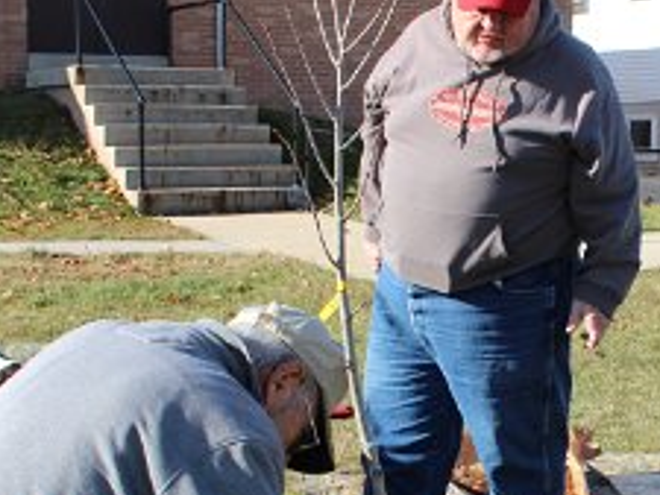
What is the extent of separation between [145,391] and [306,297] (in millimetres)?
7891

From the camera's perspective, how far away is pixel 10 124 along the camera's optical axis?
16039mm

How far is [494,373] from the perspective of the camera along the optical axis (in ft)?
13.9

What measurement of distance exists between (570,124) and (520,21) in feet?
0.97

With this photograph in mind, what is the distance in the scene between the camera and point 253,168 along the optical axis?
15535mm

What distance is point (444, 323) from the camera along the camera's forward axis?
14.1ft

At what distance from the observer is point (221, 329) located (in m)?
2.38

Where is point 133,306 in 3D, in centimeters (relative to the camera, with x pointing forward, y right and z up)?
(961, -117, -36)

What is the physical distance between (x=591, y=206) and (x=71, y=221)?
973 centimetres

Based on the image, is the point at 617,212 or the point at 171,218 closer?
the point at 617,212

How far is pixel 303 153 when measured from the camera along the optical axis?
1659cm

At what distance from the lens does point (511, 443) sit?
4.30m

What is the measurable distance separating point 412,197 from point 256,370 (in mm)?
2057

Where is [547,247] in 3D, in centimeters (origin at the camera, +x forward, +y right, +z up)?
(425, 59, 0)

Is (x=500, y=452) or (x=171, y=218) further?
(x=171, y=218)

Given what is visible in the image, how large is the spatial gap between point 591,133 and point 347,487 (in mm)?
2084

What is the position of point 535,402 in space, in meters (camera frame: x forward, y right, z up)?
(4.31, 0.57, -0.43)

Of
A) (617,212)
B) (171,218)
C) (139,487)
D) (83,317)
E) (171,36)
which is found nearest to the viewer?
(139,487)

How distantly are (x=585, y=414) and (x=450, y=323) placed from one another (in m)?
3.19

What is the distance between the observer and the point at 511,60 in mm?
4156

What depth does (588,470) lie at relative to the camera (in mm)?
5848

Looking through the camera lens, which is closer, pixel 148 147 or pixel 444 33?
pixel 444 33

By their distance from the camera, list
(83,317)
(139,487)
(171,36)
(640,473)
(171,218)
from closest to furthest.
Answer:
(139,487) < (640,473) < (83,317) < (171,218) < (171,36)
